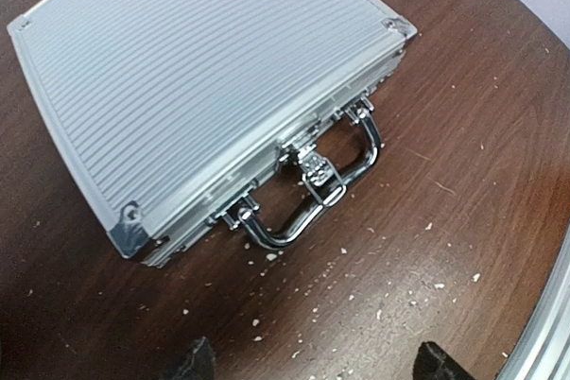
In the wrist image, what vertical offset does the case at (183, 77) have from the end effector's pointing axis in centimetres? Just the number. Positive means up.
+8.2
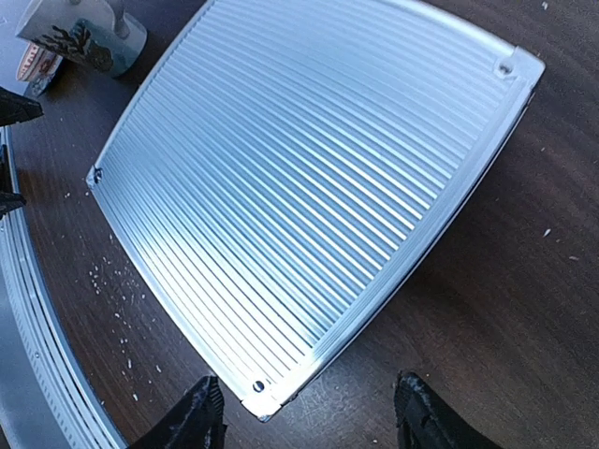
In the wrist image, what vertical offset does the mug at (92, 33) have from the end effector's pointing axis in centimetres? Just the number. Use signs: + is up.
+17.0
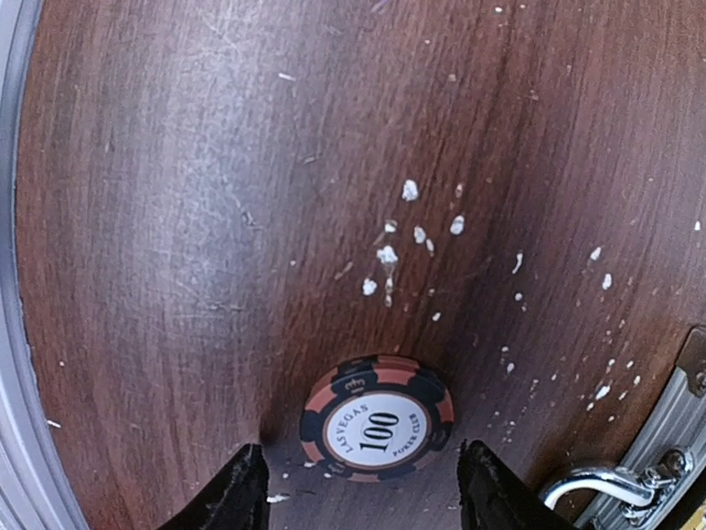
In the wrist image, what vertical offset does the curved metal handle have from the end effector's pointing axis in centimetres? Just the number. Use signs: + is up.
-1.5
